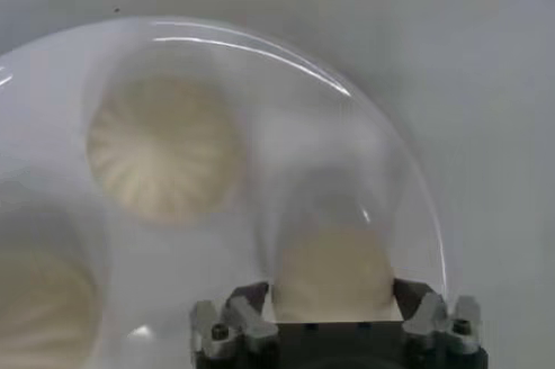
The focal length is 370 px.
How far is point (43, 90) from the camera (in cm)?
19.6
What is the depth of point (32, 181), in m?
0.20
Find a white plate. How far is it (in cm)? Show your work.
Location: (312, 124)
Endpoints: (42, 244), (380, 112)
Size in pixels = √((380 − 42)² + (244 − 112)²) = 363 px
Real size ≈ 21.5 cm
Distance = focal length × real size / size in pixels = 370 × 21.5 / 363 = 21.9 cm
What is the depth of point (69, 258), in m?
0.21
